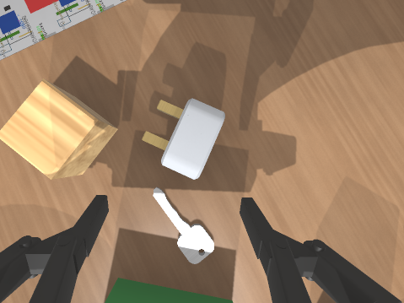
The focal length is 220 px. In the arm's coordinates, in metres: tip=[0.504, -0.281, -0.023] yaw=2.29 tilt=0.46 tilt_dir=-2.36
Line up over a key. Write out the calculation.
Key: at (189, 234)
Where the gripper would land: (176, 196)
Offset right in the image ≈ 0.009 m
Offset up in the image ≈ -0.023 m
Image right, in the arm's axes = (cos(yaw), sin(yaw)) = (cos(2.29), sin(2.29)) = (-0.659, 0.752)
Image up, in the arm's axes = (-sin(yaw), cos(yaw)) = (-0.752, -0.659)
Move = offset right × image right + offset up × image up = 0.009 × (-0.659, 0.752) + (-0.023) × (-0.752, -0.659) = (0.011, 0.022) m
Target = tip + move = (0.504, -0.281) + (0.011, 0.022) = (0.515, -0.259) m
Distance to move = √(0.011² + 0.022²) = 0.025 m
Already lined up (within 0.02 m)? 0.025 ≥ 0.02, so no
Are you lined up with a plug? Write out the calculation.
Plug: at (188, 136)
Where the gripper would land: (176, 196)
Offset right in the image ≈ 0.007 m
Offset up in the image ≈ 0.037 m
Image right, in the arm's axes = (cos(yaw), sin(yaw)) = (cos(2.29), sin(2.29)) = (-0.659, 0.752)
Image up, in the arm's axes = (-sin(yaw), cos(yaw)) = (-0.752, -0.659)
Move = offset right × image right + offset up × image up = 0.007 × (-0.659, 0.752) + 0.037 × (-0.752, -0.659) = (-0.032, -0.019) m
Target = tip + move = (0.504, -0.281) + (-0.032, -0.019) = (0.472, -0.300) m
Distance to move = √((-0.032)² + (-0.019)²) = 0.037 m
Lined up (within 0.02 m)? 0.037 ≥ 0.02, so no
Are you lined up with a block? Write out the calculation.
Block: at (56, 132)
Where the gripper would land: (176, 196)
Offset right in the image ≈ -0.061 m
Offset up in the image ≈ 0.036 m
Image right, in the arm's axes = (cos(yaw), sin(yaw)) = (cos(2.29), sin(2.29)) = (-0.659, 0.752)
Image up, in the arm's axes = (-sin(yaw), cos(yaw)) = (-0.752, -0.659)
Move = offset right × image right + offset up × image up = -0.061 × (-0.659, 0.752) + 0.036 × (-0.752, -0.659) = (0.013, -0.070) m
Target = tip + move = (0.504, -0.281) + (0.013, -0.070) = (0.517, -0.351) m
Distance to move = √(0.013² + (-0.070)²) = 0.071 m
Lined up (within 0.02 m)? 0.071 ≥ 0.02, so no
